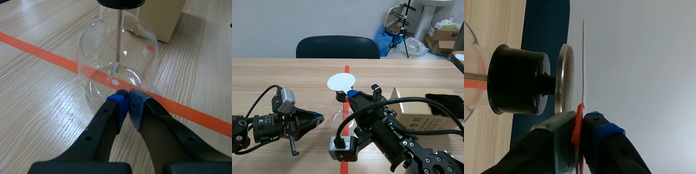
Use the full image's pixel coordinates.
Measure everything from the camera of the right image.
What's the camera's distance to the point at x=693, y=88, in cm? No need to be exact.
125 cm

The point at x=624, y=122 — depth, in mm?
1571 mm

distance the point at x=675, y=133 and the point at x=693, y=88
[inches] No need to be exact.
17 in

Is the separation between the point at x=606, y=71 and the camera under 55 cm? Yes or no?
no

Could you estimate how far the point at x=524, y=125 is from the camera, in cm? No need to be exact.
56 cm

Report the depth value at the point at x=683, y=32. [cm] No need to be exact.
103 cm

